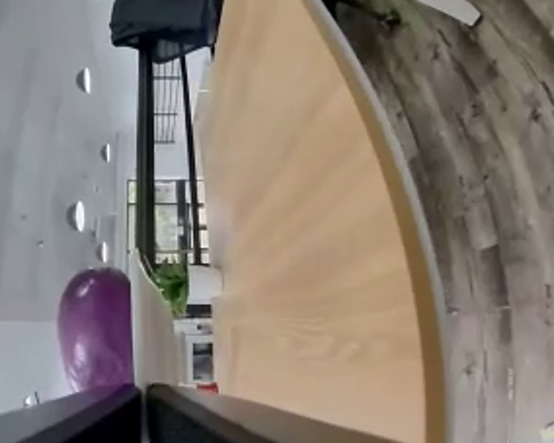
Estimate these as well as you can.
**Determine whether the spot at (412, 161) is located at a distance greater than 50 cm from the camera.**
yes

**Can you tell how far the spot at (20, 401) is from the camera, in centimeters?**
331.4

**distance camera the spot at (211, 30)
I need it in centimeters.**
125.2

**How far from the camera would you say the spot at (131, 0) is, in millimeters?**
1192

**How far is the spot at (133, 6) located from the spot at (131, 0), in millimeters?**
47

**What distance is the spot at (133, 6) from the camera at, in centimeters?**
119.0

